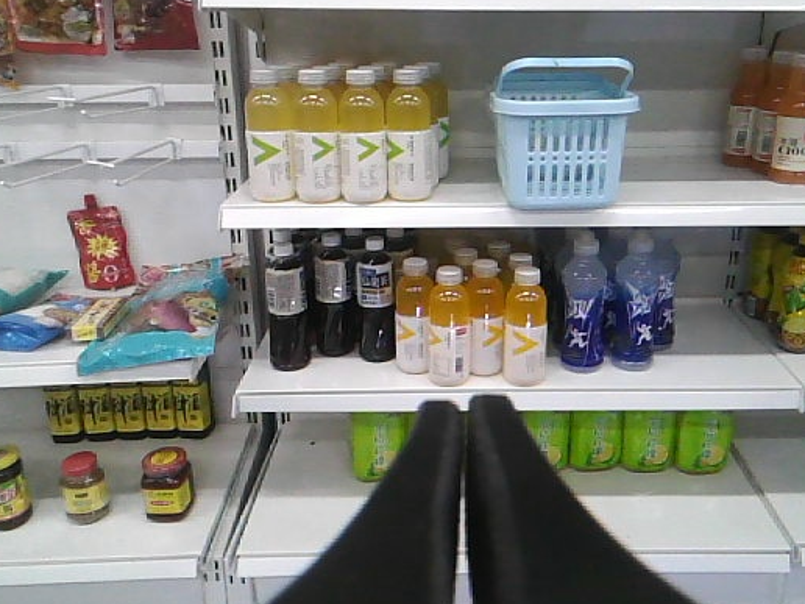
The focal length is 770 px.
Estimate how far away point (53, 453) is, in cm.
146.4
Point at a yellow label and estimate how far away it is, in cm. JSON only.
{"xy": [83, 500], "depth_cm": 125.4}
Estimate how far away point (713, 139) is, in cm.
142.1
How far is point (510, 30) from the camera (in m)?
1.36
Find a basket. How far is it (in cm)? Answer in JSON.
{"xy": [559, 117], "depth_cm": 101.6}
